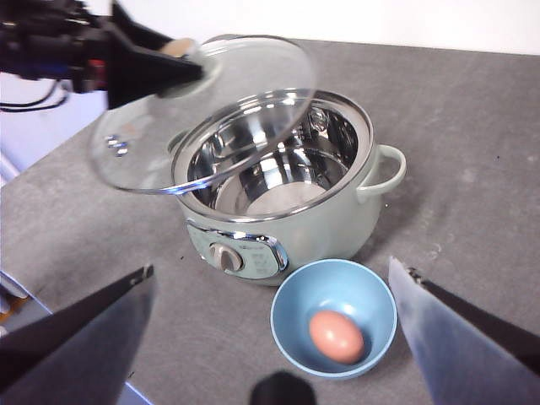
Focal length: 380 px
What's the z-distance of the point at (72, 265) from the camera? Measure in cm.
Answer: Approximately 56.2 cm.
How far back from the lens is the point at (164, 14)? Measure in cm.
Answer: Roughly 111.9 cm from the viewpoint.
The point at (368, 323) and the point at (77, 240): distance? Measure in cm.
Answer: 46.0 cm
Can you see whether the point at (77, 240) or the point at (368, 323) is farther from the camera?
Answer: The point at (77, 240), it's more distant.
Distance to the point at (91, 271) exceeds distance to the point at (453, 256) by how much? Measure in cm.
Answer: Estimated 10.9 cm.
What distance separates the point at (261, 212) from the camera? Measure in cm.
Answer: 51.5 cm.
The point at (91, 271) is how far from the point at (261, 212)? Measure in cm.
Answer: That's roughly 26.0 cm.
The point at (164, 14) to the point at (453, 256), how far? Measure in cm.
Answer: Straight line: 105.8 cm.
